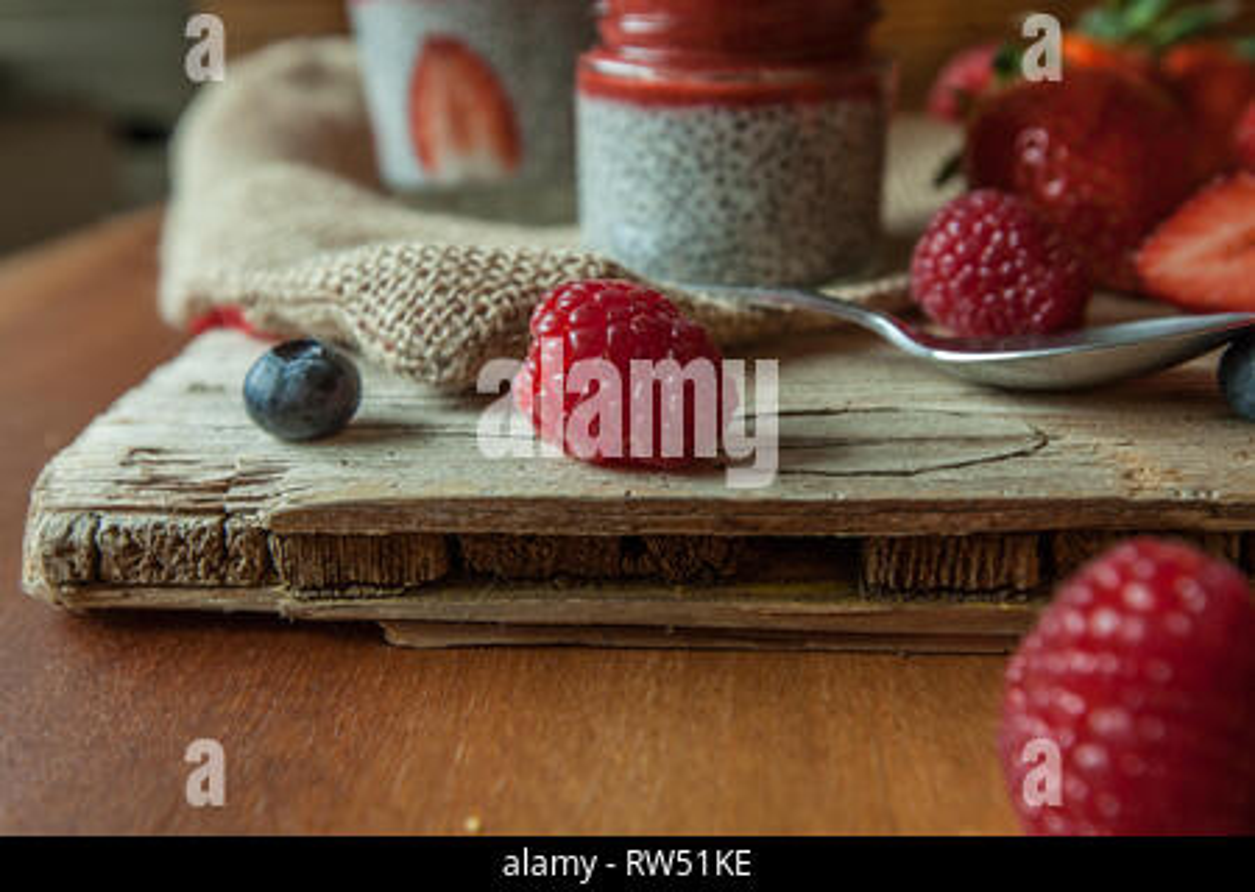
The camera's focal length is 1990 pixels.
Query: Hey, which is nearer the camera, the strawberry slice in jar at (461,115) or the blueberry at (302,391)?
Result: Should be the blueberry.
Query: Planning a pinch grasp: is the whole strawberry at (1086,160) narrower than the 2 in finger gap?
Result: yes
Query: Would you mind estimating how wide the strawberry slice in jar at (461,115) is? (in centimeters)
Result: My estimate is 1.8 cm.
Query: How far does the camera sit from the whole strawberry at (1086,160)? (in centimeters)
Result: Around 29.7 cm.
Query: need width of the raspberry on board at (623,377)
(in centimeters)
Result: I'd put it at 2.1 cm.
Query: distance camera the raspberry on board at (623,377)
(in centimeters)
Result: Its depth is about 23.2 cm.
